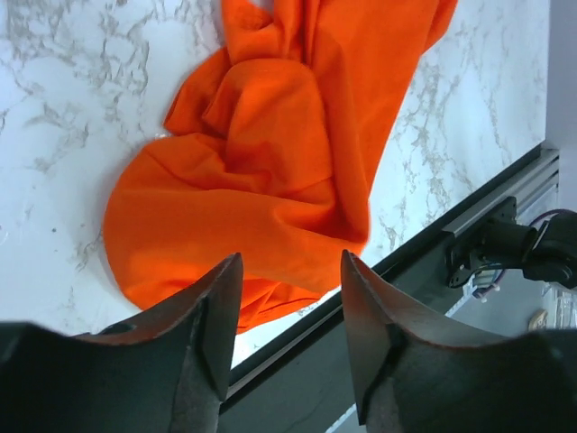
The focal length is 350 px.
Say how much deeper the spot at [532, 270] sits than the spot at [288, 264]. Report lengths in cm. 24 cm
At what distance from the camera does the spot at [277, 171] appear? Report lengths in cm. 24 cm
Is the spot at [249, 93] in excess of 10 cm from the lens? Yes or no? Yes
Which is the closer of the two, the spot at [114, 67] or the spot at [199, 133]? The spot at [114, 67]
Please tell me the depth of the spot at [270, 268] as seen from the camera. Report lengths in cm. 22 cm
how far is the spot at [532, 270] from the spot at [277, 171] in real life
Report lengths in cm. 40 cm
